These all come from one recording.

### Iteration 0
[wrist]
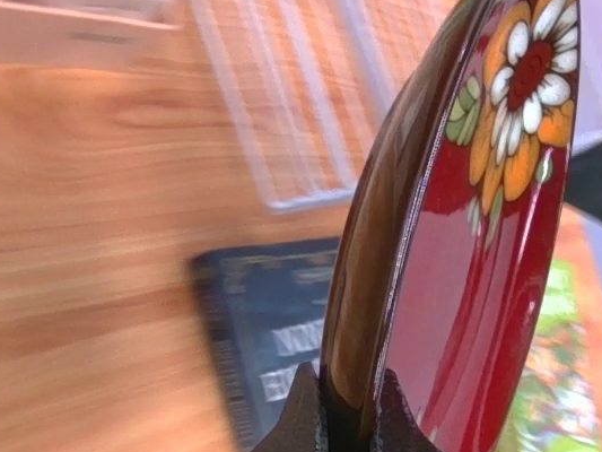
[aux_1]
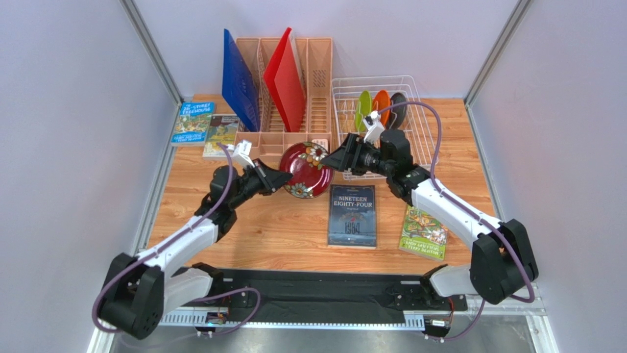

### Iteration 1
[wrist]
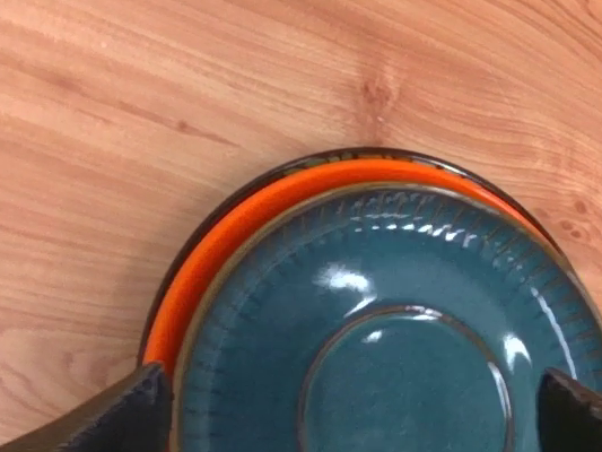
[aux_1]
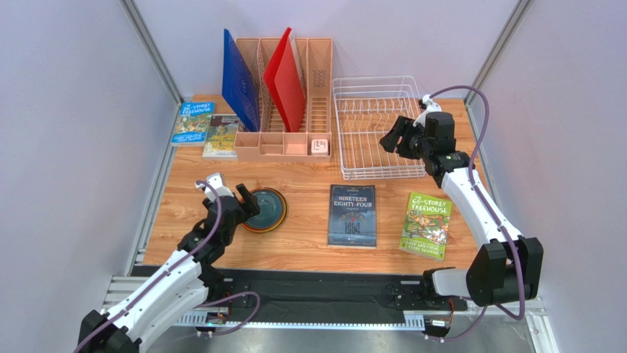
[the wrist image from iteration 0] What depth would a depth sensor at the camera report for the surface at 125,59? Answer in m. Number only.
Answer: 0.35
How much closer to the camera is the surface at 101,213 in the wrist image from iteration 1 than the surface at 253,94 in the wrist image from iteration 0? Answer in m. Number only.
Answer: 0.20
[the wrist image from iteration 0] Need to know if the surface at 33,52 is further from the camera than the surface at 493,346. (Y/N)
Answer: Y
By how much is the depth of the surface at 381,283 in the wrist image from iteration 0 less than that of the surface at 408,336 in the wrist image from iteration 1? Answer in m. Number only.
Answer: 0.09
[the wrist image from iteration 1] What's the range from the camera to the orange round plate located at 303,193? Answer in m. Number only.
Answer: 0.22
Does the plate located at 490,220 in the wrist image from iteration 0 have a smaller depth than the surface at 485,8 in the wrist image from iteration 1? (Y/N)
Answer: Y
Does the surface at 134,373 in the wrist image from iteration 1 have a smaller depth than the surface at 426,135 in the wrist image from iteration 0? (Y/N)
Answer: N
